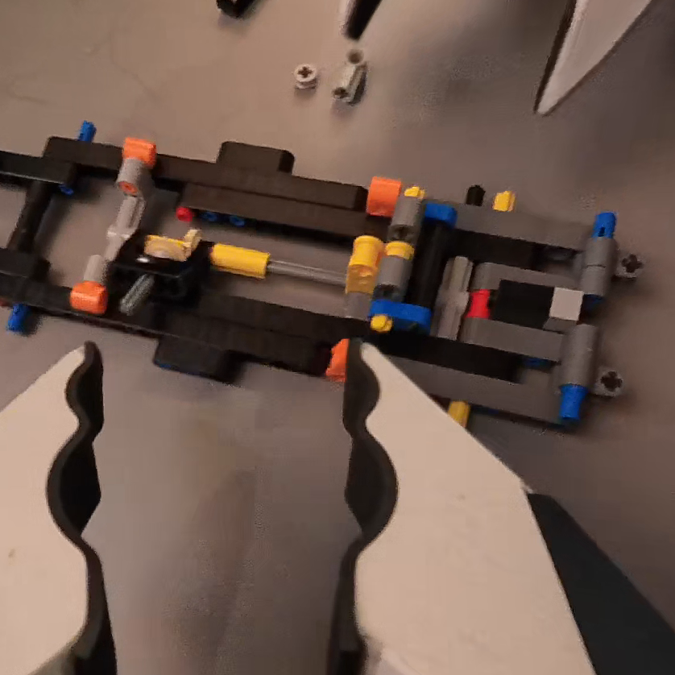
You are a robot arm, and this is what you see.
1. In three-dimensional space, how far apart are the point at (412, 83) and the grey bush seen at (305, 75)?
0.034 m
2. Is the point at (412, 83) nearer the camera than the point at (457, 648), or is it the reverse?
The point at (457, 648)
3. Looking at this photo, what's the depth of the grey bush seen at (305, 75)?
0.229 m
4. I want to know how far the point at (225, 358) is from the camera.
0.178 m
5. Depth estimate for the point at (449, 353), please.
0.179 m
